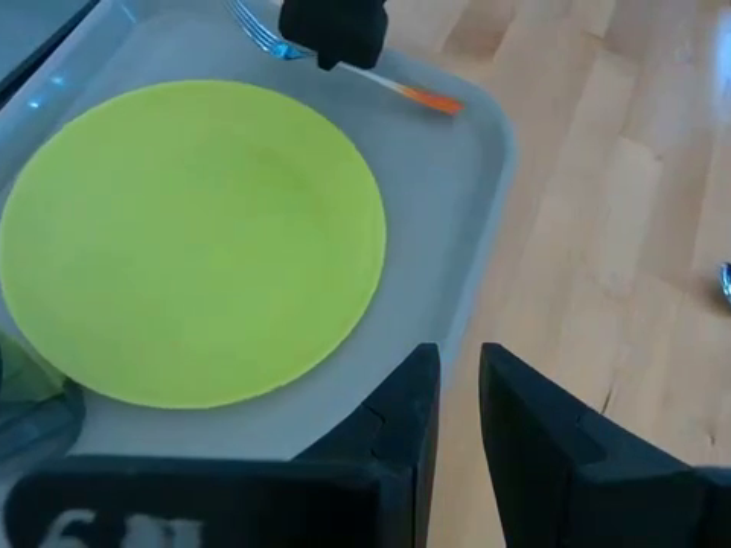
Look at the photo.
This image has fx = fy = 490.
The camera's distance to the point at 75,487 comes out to 3.7 centimetres.
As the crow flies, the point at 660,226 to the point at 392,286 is 25.8 centimetres.
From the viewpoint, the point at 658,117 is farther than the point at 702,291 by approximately 7.3 centimetres.
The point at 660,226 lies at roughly 42.5 centimetres from the camera.
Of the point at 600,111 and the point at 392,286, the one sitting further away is the point at 600,111.
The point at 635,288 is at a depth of 39.7 centimetres.
